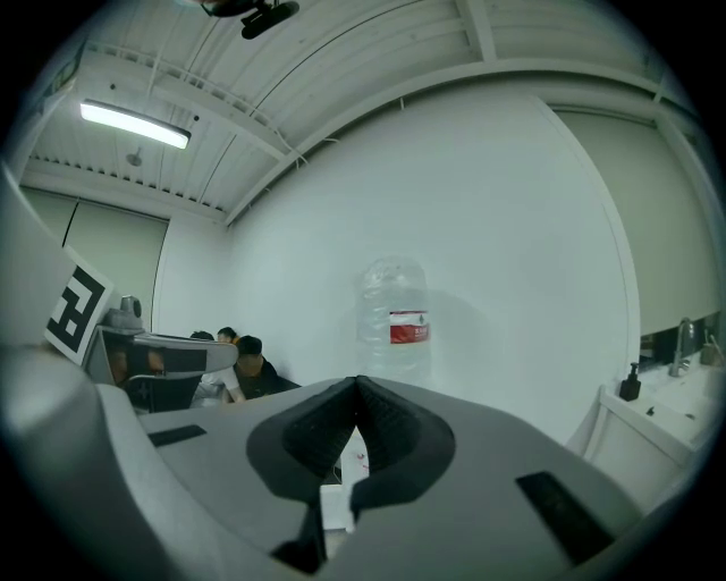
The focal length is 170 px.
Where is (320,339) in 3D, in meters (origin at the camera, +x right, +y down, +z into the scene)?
(-0.250, 0.305, 1.056)

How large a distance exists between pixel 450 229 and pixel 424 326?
47.7cm

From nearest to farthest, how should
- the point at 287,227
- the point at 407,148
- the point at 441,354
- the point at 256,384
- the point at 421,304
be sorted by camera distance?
the point at 421,304
the point at 441,354
the point at 407,148
the point at 256,384
the point at 287,227

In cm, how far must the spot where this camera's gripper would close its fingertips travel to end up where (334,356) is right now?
94.7

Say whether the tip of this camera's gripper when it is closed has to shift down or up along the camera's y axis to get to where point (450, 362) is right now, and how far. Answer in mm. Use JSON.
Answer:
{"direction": "down", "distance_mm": 242}

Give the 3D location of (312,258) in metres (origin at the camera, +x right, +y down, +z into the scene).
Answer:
(-0.339, -0.244, 1.193)

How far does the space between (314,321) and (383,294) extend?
70.1 cm

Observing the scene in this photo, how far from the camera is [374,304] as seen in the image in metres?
0.554

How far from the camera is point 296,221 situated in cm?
138.6

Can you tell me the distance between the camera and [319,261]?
1148 mm

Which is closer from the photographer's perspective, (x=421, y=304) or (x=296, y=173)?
(x=421, y=304)

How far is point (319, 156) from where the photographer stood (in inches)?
54.13

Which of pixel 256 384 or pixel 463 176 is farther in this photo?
pixel 256 384

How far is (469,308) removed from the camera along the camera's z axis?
2.068 ft

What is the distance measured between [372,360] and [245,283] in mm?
1914

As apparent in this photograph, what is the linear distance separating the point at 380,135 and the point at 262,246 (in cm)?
153.4

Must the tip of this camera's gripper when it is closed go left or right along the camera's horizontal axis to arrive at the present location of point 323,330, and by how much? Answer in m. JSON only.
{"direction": "left", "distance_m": 0.218}

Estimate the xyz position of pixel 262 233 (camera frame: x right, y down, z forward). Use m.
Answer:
(-1.102, -0.669, 1.740)

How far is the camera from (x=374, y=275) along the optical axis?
22.58 inches

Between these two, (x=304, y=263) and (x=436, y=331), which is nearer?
(x=436, y=331)

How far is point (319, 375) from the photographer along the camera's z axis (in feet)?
3.375

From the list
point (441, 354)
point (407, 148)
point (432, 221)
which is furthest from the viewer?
point (407, 148)

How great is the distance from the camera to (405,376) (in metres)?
0.489

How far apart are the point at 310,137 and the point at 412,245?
140.3cm

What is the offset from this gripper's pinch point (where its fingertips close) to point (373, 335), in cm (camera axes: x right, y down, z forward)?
(5.2, 8.6, 43.4)

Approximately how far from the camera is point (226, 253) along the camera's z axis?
7.864 feet

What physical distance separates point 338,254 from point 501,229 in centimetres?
87.7
